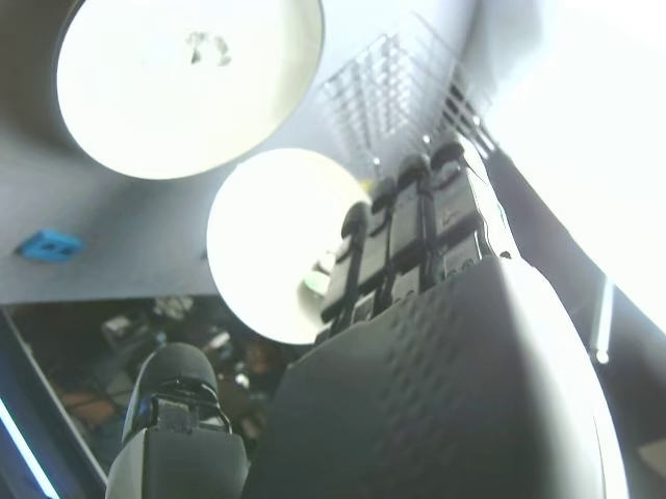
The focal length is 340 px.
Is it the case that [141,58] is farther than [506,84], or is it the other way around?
[506,84]

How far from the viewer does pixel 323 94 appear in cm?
38.3

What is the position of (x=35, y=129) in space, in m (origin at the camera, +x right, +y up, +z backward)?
(-0.196, 0.083, -0.204)

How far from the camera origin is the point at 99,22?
18.0cm

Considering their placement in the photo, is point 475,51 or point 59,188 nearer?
point 59,188

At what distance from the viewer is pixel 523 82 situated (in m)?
0.478

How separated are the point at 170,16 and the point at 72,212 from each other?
0.178 meters

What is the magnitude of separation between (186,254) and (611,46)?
1.859ft

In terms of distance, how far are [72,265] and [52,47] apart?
8.98 inches

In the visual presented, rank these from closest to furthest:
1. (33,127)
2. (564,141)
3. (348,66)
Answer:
(33,127) < (348,66) < (564,141)

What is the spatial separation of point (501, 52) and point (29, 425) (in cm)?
80.4

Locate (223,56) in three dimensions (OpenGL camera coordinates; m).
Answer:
(-0.099, 0.156, -0.254)

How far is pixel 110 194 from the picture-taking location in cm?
29.3

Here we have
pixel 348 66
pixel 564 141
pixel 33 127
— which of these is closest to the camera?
pixel 33 127

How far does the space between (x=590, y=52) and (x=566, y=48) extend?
28 millimetres

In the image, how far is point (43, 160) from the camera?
0.734 ft

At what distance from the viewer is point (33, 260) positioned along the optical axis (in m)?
0.290

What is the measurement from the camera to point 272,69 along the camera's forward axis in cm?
29.7

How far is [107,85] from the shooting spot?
21.3 centimetres

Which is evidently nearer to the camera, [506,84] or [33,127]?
[33,127]

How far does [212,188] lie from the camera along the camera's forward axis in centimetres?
39.1

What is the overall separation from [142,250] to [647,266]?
0.773 metres

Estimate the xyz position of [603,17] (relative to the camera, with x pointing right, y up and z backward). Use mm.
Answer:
(250, 252, -338)
